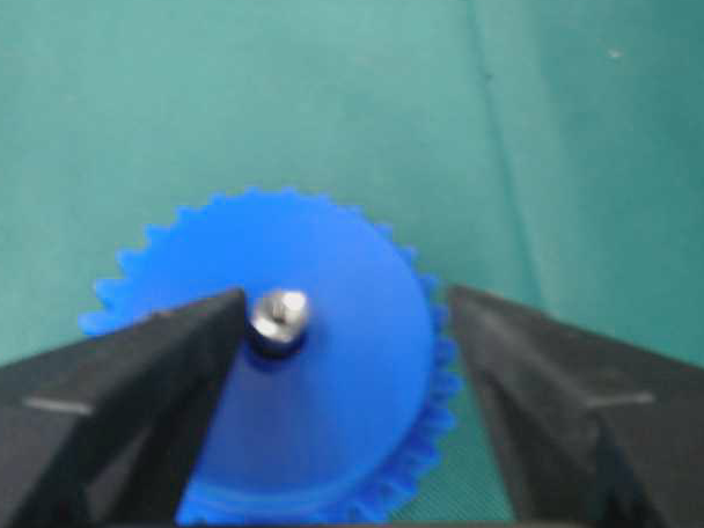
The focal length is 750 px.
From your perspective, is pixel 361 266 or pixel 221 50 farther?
pixel 221 50

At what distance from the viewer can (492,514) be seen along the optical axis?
191 millimetres

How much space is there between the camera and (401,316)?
160mm

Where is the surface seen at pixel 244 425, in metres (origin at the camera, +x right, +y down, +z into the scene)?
(-0.022, 0.034, 0.156)

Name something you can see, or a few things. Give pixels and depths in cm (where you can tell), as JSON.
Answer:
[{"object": "shaft", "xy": [277, 316]}, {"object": "gear", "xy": [334, 389], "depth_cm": 15.3}]

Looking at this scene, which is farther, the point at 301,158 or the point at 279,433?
the point at 301,158

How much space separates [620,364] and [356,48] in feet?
0.558

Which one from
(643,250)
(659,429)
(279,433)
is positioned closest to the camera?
(659,429)

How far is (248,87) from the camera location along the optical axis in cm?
23.3

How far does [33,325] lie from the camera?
0.199 m

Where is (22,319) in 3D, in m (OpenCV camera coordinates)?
(-0.087, 0.015, 0.199)

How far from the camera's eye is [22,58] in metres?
0.232

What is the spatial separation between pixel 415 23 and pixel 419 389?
14.2 cm

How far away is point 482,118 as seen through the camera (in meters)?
0.236

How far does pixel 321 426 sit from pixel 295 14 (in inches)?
5.91

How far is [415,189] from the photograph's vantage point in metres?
0.224

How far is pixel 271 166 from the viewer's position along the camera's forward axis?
0.223 metres

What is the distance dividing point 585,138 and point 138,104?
0.454 ft
